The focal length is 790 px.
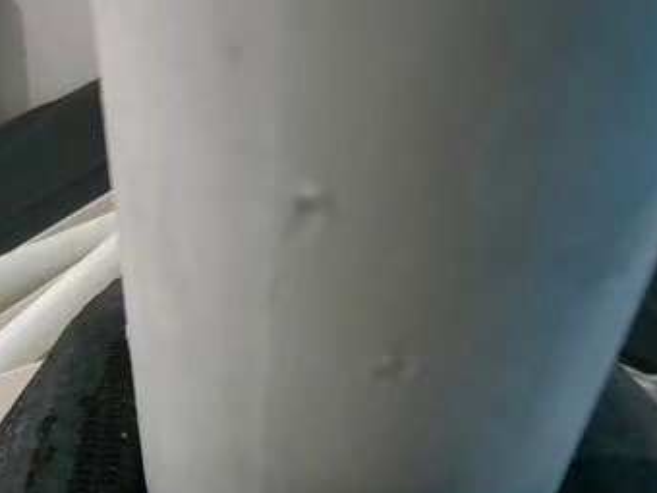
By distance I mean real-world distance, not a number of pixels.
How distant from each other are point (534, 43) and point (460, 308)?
0.75 inches

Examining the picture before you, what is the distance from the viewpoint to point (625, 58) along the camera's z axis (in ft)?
0.15

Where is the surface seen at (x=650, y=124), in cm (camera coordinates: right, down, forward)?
(2.0, -0.8, 5.1)

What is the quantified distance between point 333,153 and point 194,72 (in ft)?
0.04

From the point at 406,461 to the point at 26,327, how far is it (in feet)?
1.43

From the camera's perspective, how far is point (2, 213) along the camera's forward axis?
647mm

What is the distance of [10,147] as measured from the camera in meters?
0.76

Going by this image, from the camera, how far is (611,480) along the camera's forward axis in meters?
0.07

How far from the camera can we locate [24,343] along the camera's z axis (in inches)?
17.71

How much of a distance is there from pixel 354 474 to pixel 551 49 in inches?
1.36

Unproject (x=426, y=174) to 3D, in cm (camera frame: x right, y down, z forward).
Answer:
(0.6, -0.4, 5.1)

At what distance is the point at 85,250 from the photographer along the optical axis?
52.3 cm

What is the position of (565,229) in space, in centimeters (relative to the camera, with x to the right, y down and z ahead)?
(1.5, -0.1, 5.4)

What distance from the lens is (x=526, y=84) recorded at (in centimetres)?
4.7

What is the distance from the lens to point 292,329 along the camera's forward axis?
57 mm

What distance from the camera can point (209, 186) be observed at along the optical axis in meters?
0.06
